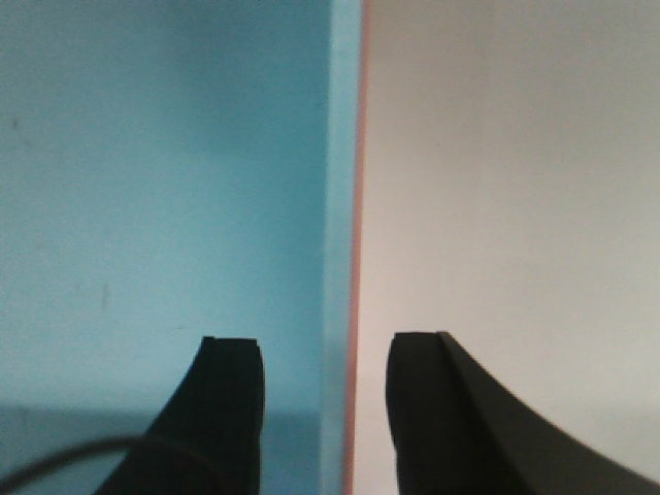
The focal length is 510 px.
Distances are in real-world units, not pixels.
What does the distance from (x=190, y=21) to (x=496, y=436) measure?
17.1cm

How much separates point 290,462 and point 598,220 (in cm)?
17.0

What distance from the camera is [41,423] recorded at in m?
0.220

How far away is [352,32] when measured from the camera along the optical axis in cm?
17.7

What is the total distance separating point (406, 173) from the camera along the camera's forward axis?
0.673 ft

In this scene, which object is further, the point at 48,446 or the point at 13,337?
the point at 48,446

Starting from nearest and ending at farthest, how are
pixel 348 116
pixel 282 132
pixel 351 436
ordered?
1. pixel 348 116
2. pixel 282 132
3. pixel 351 436

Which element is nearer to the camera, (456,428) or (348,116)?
(456,428)

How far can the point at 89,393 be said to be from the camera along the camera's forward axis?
21.3cm

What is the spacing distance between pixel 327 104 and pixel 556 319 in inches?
5.05

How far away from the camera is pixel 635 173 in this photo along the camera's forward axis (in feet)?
0.638

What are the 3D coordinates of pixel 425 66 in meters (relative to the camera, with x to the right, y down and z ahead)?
(0.037, -0.063, 0.194)

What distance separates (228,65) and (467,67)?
0.088 meters

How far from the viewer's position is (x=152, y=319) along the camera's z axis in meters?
0.200

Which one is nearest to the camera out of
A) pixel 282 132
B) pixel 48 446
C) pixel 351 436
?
pixel 282 132

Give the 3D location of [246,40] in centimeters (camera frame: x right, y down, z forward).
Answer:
(-2.9, -6.8, 18.2)

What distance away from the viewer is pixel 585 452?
0.231 feet

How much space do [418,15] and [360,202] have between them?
0.074 m

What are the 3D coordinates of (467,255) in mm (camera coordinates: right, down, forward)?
(57, 10, 209)

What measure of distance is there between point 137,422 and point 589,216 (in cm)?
21.3

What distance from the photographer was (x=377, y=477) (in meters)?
0.239

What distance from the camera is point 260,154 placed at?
0.606ft
